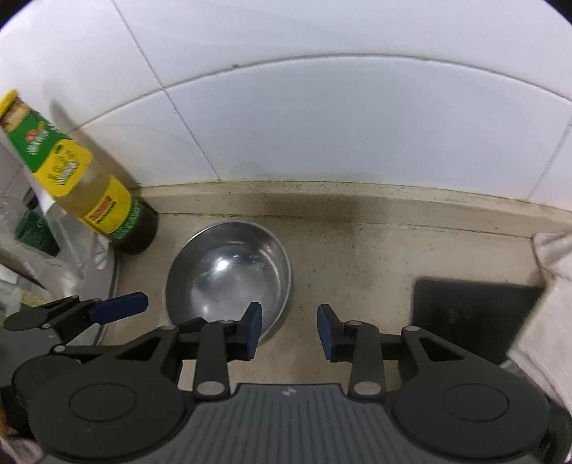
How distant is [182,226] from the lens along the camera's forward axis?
1.064 feet

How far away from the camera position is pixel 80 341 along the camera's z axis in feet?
0.781

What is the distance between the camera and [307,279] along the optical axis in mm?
254

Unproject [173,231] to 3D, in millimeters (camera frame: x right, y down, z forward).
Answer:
(-148, -21, 324)

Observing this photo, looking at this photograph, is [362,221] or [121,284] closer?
[362,221]

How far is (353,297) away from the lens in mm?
235

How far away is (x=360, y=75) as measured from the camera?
0.143 m

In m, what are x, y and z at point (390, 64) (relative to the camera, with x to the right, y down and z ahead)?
(0.065, -0.114, 0.129)

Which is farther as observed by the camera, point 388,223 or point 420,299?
point 388,223

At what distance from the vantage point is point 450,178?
0.201 meters

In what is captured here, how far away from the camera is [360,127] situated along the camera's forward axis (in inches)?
7.22

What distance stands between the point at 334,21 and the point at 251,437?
0.185 meters

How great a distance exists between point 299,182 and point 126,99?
190mm

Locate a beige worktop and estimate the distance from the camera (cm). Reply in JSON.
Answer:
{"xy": [375, 250], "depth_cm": 25.1}

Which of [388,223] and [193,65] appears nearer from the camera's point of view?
[193,65]

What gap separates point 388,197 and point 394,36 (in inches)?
5.70

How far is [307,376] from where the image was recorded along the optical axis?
212mm

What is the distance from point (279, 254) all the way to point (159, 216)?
9.23 inches
